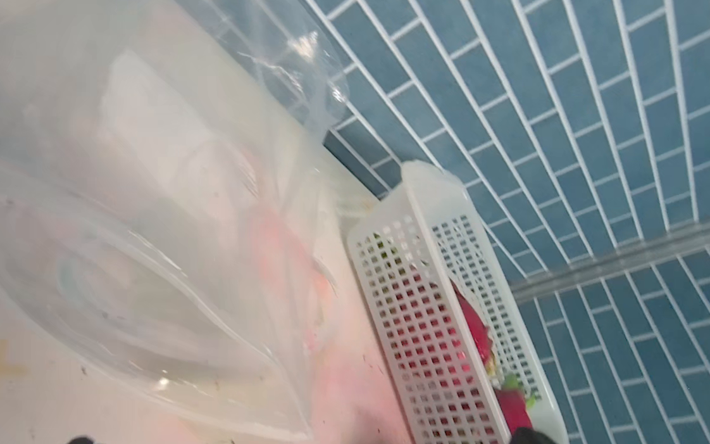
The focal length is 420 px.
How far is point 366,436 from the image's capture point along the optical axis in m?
0.395

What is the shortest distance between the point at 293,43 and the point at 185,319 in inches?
11.35

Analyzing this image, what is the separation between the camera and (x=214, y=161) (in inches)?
13.50

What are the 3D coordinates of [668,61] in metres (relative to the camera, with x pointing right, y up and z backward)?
(0.356, 0.176, -0.529)

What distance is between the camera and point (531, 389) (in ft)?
1.956

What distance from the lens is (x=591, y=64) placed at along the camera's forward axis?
0.521 meters

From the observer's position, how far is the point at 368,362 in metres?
0.443

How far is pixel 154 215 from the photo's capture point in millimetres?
270

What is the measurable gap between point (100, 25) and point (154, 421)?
252 millimetres

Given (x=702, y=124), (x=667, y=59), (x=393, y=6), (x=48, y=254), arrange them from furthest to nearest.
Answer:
(x=702, y=124) > (x=667, y=59) > (x=393, y=6) > (x=48, y=254)

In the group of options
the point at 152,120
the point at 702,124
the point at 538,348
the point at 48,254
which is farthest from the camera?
the point at 538,348

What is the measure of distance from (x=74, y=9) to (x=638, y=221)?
859 mm

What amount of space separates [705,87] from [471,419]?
47.9cm

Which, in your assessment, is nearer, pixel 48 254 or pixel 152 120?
pixel 48 254

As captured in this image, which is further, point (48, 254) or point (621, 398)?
point (621, 398)

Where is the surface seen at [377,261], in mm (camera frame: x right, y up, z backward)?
(20, -39, -454)

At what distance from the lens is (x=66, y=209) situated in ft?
0.696

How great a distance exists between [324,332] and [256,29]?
284 millimetres

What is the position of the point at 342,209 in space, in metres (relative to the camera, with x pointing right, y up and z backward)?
(-0.020, 0.014, -0.513)

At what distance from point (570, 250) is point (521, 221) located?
15.1 cm

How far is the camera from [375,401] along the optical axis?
0.428m

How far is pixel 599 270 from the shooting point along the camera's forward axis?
33.85 inches

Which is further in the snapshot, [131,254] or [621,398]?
[621,398]
